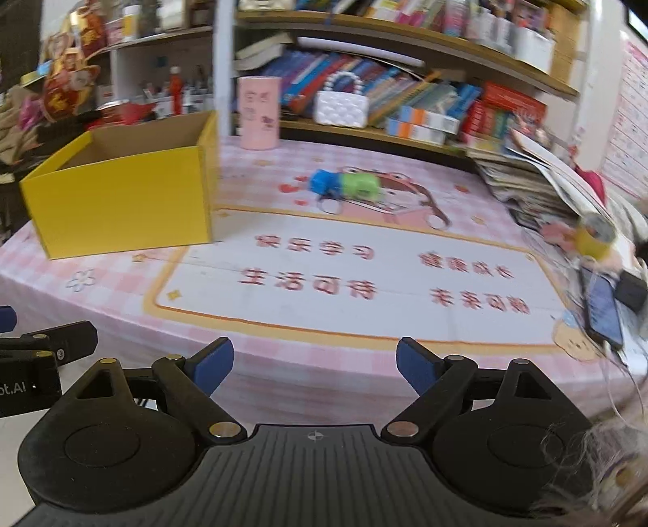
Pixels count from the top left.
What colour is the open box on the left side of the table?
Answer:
Yellow
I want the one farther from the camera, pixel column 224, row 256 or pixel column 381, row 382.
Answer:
pixel column 224, row 256
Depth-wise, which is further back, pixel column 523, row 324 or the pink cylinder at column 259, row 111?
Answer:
pink cylinder at column 259, row 111
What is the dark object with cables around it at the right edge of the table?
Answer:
A smartphone
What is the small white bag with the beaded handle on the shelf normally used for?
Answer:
It is used for carrying small personal items.
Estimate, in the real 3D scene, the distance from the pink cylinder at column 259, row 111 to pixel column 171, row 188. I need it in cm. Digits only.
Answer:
36.1
